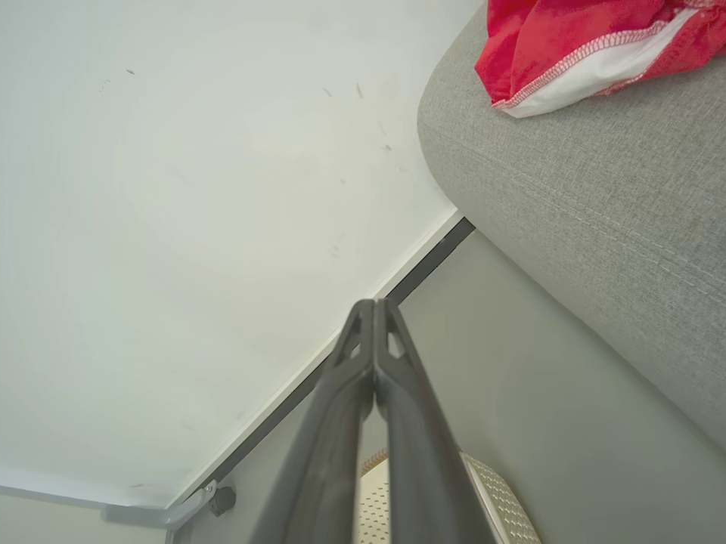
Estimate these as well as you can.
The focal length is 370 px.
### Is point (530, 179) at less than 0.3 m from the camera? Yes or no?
yes

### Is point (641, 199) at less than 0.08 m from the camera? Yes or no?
no

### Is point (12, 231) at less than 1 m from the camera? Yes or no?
yes

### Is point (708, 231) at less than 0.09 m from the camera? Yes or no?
no

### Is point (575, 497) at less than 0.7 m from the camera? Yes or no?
yes

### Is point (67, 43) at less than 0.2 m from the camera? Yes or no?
no

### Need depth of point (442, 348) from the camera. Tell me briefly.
Somewhere near 0.652 m.

